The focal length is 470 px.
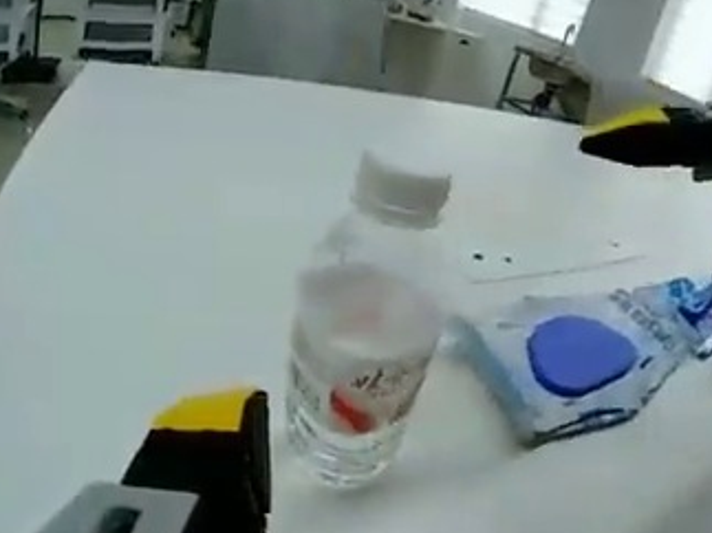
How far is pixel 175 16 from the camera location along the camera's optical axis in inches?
122.04

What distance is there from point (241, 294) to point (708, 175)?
12.57 inches

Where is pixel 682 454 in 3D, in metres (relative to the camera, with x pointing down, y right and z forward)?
(0.152, 0.221, 0.260)

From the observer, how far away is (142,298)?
0.32 metres

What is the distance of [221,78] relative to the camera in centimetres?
78.7

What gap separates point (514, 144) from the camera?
0.84 metres

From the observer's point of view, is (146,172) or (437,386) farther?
(146,172)

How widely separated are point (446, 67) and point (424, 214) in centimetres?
340.6

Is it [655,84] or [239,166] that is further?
[655,84]

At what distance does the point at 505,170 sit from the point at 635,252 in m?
0.25

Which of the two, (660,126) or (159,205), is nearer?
(660,126)

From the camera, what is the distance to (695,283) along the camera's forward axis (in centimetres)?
48.9

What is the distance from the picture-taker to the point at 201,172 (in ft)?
1.58

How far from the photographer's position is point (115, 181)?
0.43 meters

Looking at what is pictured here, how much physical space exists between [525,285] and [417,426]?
215 millimetres

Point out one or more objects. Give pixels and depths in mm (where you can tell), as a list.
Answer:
- blue-and-white packet [578,360]: 327 mm
- clear water bottle [360,327]
- white worktop [120,197]: 407 mm

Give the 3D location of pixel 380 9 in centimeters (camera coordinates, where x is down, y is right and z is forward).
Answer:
(-64.0, 2.9, 105.6)

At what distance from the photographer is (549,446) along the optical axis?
0.27 meters
